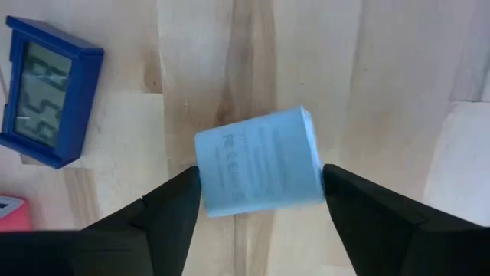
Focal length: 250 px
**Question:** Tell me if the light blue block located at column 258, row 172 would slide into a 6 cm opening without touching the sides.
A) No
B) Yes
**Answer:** B)

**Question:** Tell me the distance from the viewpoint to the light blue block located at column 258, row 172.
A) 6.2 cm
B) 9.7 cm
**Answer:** B)

